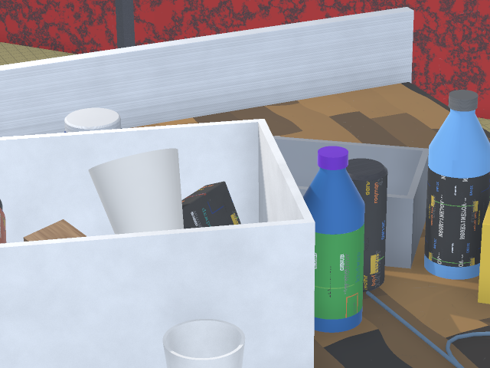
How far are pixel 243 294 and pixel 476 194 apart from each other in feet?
1.093

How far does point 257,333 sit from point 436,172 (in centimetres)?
30.8

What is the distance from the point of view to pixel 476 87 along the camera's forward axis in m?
4.450

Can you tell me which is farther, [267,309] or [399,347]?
[399,347]

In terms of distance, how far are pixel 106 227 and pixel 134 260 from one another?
0.872 ft

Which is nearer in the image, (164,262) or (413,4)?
(164,262)

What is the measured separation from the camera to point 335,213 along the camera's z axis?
142.4cm

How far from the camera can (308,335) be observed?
1359 millimetres

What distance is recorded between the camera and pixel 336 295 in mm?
1458

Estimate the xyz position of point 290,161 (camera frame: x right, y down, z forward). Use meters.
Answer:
(0.054, -0.027, 1.736)

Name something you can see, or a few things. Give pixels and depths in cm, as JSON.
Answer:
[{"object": "bottle", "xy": [337, 243], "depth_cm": 143.5}]

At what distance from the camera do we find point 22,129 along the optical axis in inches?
76.58

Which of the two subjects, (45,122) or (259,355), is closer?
(259,355)

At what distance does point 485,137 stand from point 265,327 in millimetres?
350

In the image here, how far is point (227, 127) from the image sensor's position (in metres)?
1.537

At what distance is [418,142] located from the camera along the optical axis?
6.337 feet

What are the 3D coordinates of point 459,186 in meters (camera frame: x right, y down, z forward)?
(0.224, 0.003, 1.533)

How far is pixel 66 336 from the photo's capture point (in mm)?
1319
